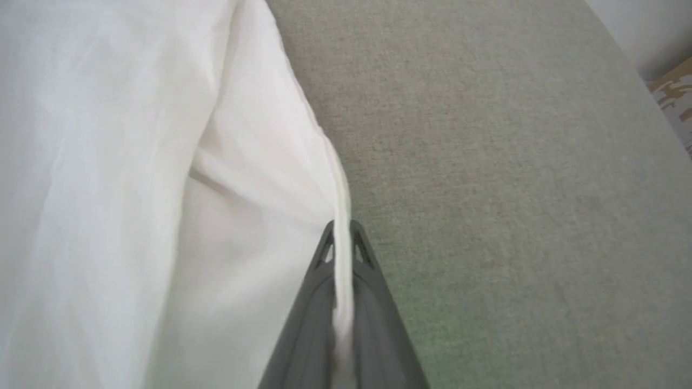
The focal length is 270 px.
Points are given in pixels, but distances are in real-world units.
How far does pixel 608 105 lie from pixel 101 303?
0.964 feet

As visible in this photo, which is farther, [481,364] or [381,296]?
[481,364]

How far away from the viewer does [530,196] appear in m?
0.13

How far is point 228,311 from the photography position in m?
0.10

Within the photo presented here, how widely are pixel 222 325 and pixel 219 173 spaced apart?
0.06m

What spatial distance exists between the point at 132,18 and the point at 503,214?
0.743ft

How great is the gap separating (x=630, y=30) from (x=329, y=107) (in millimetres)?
622

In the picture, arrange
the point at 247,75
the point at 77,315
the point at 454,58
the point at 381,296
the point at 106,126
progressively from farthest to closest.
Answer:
the point at 454,58, the point at 247,75, the point at 106,126, the point at 77,315, the point at 381,296

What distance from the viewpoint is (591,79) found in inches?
7.01

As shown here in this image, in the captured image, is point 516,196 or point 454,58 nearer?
point 516,196

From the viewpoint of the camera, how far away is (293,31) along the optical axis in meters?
0.17

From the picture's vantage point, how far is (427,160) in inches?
5.37

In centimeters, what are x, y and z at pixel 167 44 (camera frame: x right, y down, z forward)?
(-9.3, -7.8, 13.7)

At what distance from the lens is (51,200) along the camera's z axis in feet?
0.35

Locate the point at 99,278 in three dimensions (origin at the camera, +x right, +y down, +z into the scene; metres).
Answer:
(-0.092, 0.032, 0.097)

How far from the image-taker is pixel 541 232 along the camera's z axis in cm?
12.8

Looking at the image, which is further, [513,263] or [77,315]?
[513,263]

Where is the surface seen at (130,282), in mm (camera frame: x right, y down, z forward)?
(-78, 33, 96)

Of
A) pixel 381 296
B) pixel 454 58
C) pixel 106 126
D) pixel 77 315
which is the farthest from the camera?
pixel 454 58

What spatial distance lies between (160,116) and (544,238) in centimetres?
18.9

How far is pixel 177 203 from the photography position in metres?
0.11

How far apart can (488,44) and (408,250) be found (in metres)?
0.16

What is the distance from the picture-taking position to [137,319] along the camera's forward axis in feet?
0.30
